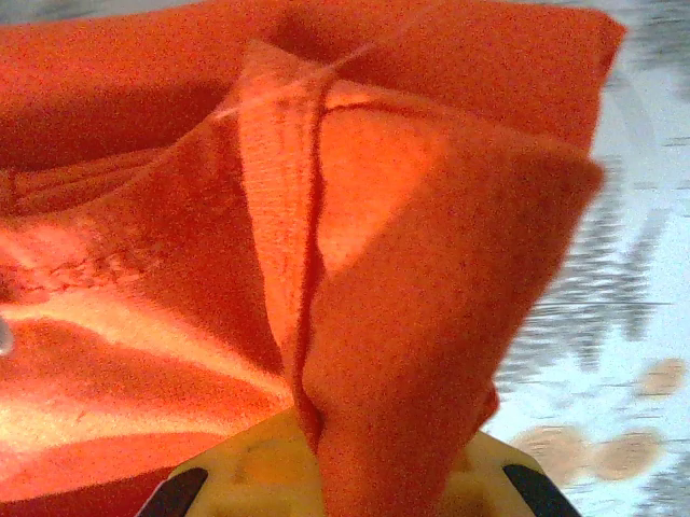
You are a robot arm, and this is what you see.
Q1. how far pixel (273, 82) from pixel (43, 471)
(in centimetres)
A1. 13.5 centimetres

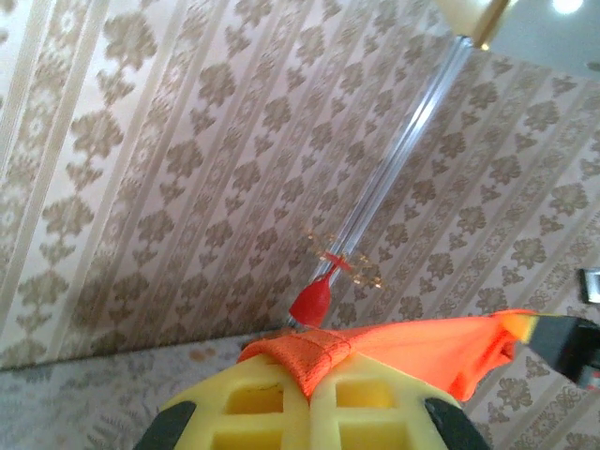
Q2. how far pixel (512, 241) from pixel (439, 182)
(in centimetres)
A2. 22.3 centimetres

